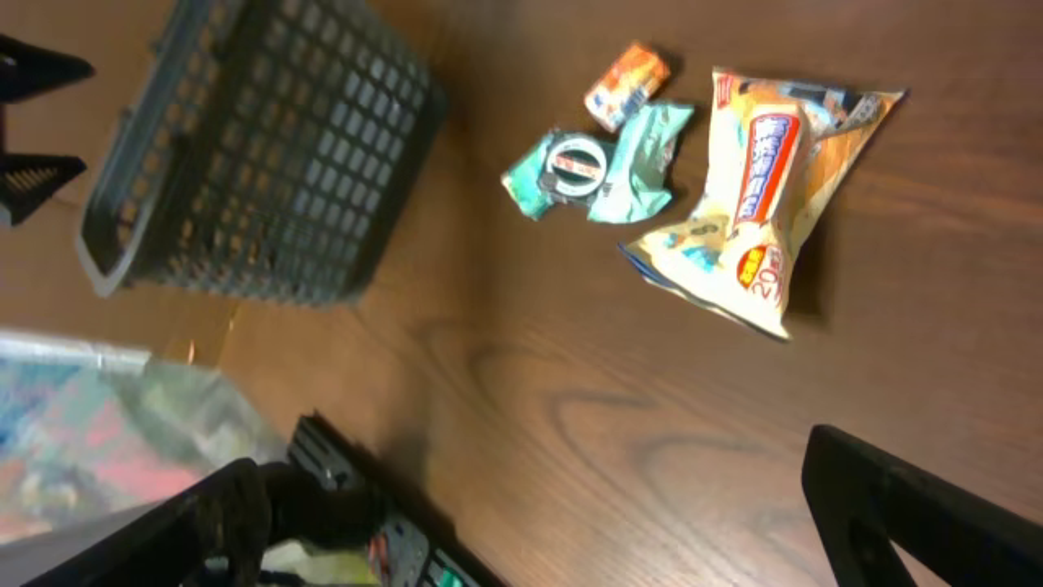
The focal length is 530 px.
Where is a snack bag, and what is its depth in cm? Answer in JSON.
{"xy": [791, 127], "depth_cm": 35.1}
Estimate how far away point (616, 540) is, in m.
0.412
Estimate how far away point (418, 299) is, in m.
0.641
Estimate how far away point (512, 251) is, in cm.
56.5
